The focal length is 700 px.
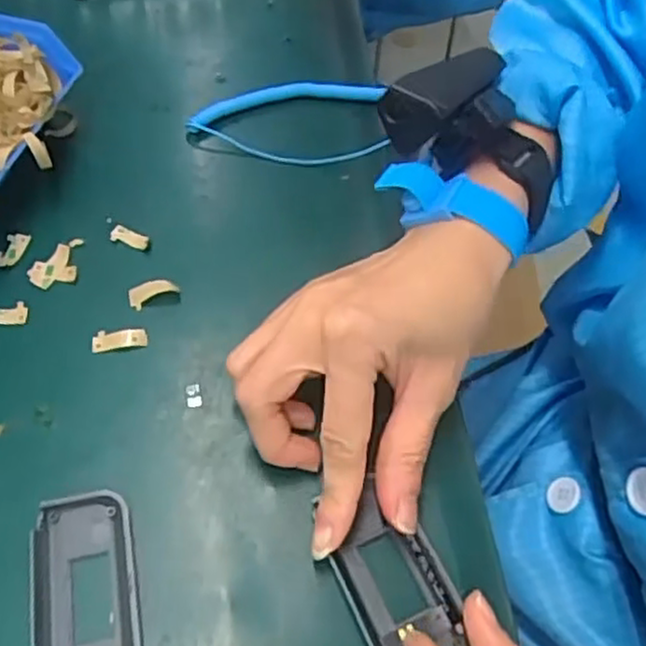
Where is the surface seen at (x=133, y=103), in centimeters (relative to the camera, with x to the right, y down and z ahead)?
(-12.3, -14.3, 43.6)

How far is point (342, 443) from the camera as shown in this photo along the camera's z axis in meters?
0.281

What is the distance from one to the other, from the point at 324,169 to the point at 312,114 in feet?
0.168

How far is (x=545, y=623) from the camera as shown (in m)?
0.392

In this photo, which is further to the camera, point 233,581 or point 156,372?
point 156,372

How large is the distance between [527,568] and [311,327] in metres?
0.208

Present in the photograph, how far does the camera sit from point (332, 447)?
0.922 feet

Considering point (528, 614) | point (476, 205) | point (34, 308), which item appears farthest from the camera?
point (528, 614)

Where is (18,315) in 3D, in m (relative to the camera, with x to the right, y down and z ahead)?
(-0.151, -0.004, 0.342)

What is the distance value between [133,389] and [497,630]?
7.05 inches

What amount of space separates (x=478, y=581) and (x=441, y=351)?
91 mm

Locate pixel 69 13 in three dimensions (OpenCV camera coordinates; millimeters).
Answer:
(-189, -230, 491)

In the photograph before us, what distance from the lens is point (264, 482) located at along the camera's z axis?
1.021 ft

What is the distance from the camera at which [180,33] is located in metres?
0.482

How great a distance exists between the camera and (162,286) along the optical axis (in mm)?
352

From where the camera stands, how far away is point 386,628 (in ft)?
0.922

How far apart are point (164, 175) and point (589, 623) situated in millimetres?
328

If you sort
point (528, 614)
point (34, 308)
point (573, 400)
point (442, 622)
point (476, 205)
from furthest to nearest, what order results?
point (573, 400) → point (528, 614) → point (34, 308) → point (476, 205) → point (442, 622)

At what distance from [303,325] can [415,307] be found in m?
0.045

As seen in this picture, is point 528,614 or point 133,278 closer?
point 133,278

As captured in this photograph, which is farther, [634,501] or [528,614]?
[528,614]

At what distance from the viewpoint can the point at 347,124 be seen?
1.410 feet

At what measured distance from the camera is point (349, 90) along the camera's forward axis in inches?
17.06
